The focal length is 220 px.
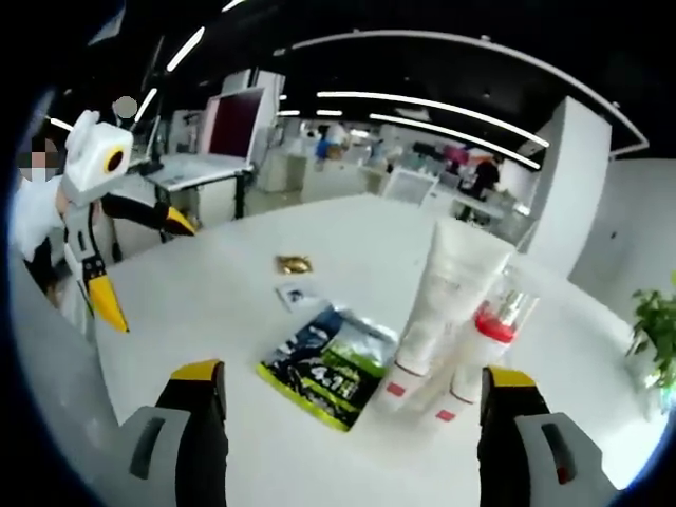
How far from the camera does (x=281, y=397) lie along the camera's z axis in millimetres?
187

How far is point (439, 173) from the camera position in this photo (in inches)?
138.25

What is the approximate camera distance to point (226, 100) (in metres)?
0.492

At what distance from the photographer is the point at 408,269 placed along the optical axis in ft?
1.547

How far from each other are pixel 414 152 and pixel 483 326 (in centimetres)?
418.2

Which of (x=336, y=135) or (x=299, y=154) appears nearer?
(x=299, y=154)

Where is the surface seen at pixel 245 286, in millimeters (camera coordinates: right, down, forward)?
(-167, 35, 322)

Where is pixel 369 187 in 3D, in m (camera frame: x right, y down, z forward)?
(0.201, -0.942, 2.631)

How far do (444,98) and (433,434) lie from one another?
431.2 centimetres

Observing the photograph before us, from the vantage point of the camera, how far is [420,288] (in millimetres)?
172

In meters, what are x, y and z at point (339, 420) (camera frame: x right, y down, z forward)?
(-0.012, 0.147, 0.174)

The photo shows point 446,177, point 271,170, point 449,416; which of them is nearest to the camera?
point 449,416

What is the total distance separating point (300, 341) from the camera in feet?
0.831

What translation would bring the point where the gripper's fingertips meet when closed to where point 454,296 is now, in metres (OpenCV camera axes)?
(0.064, -0.032, 0.026)

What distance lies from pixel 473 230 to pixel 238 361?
25.8 cm

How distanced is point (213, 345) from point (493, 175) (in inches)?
172.54

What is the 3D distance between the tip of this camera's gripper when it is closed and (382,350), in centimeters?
15.3

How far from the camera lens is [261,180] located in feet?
10.888

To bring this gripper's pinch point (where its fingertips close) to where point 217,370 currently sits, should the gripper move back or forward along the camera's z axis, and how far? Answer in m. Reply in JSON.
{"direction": "back", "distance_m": 0.040}

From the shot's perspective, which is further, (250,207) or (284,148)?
(284,148)

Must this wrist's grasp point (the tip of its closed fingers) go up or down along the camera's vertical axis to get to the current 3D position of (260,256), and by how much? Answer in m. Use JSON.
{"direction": "up", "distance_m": 0.071}

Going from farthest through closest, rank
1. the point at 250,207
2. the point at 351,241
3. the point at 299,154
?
the point at 299,154
the point at 250,207
the point at 351,241

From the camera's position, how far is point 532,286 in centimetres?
53.9

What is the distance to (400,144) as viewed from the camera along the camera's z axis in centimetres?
365.2

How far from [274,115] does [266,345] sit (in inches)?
179.52

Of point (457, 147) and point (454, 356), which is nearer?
point (454, 356)

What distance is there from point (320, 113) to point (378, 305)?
4.640 meters
